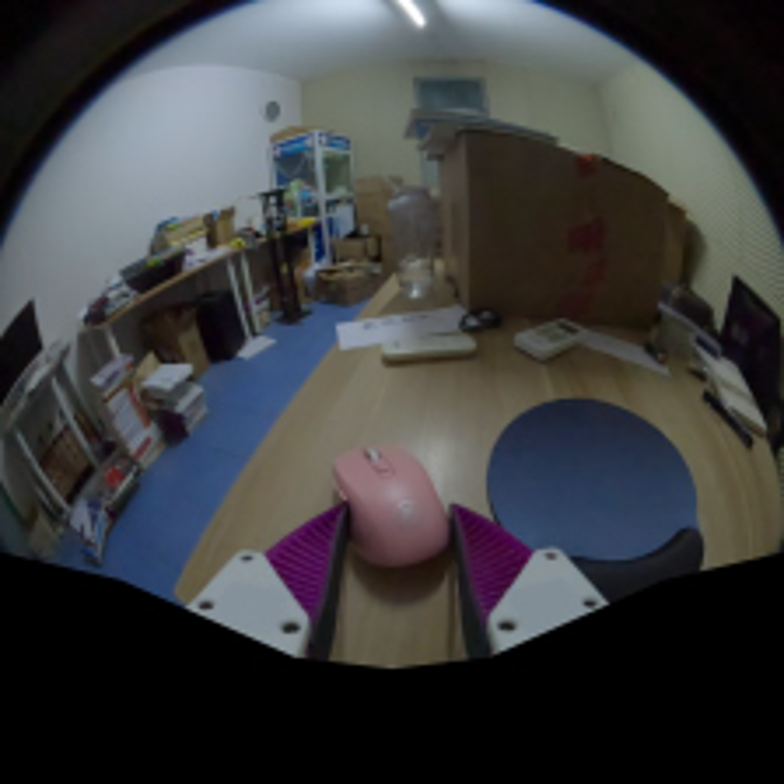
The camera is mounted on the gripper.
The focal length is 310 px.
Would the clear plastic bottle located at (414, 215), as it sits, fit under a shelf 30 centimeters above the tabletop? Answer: Yes
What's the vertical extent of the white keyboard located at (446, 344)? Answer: 1.5 centimeters
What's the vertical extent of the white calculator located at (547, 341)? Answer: 2.0 centimeters
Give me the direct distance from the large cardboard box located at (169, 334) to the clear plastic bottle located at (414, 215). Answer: 187.1 centimeters
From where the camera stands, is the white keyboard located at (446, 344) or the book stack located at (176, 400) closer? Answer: The white keyboard
